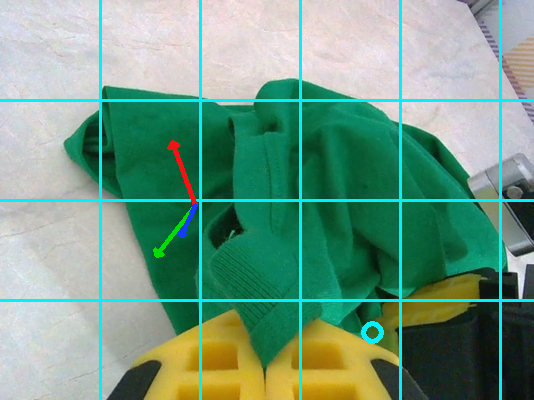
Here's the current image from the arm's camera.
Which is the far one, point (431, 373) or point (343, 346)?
point (431, 373)
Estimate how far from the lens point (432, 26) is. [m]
0.519
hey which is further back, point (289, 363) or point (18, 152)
point (18, 152)
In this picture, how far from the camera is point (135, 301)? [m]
0.202
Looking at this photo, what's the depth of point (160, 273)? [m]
0.208
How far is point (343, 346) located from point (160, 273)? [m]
0.163
